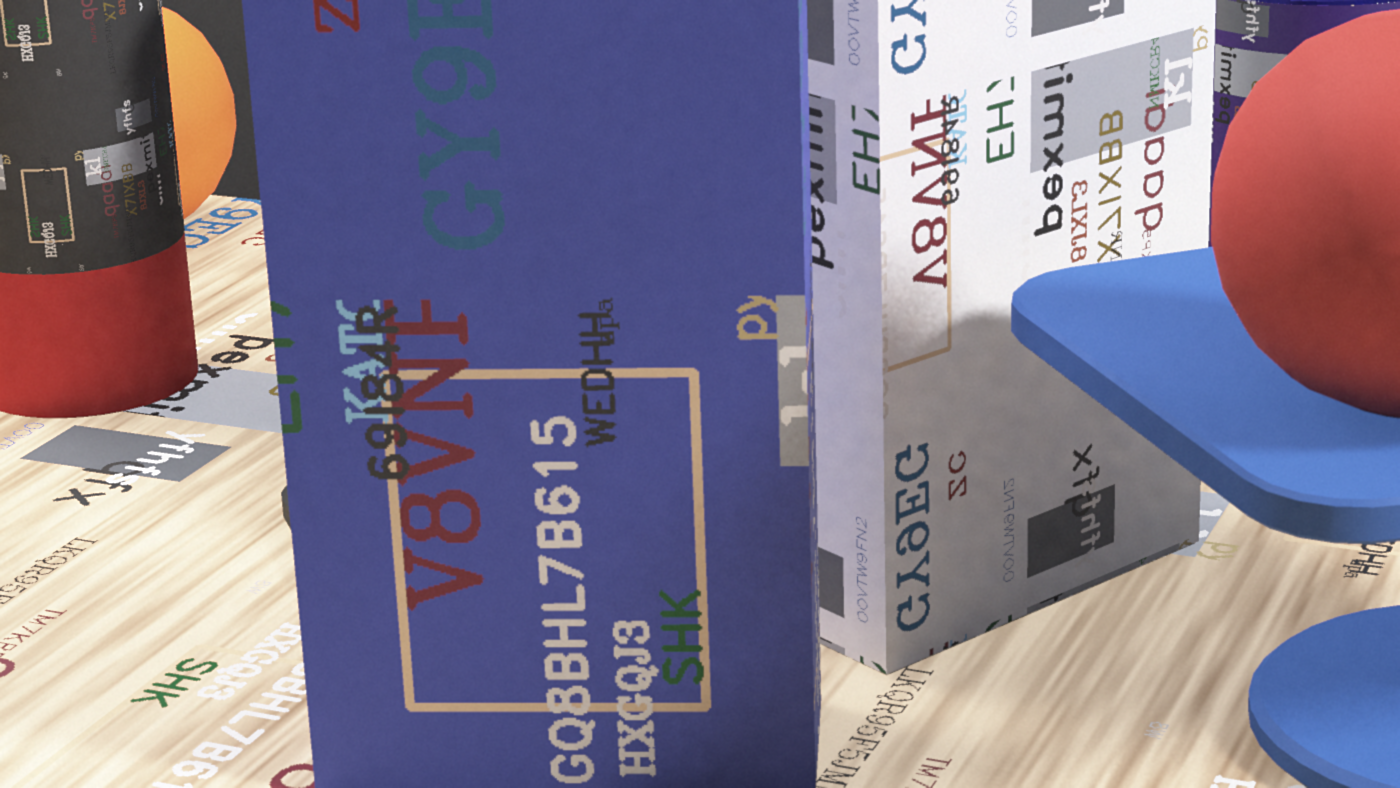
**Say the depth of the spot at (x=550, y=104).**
51.0 centimetres

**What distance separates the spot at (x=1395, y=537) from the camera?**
46.8 centimetres

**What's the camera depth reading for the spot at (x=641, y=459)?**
53.4 centimetres

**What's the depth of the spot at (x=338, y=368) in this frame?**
53.1 centimetres

